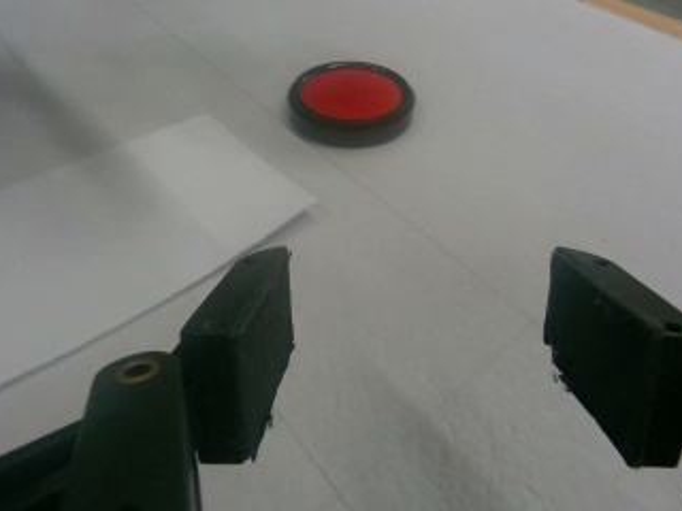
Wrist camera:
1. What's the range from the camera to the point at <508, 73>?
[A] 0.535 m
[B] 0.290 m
B
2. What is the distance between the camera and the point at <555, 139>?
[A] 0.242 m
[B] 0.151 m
A
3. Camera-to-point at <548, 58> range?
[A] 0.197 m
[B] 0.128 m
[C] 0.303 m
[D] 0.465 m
C
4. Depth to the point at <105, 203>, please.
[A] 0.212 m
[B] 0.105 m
A
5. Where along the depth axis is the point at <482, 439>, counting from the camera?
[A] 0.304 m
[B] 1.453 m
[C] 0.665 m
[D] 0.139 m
D
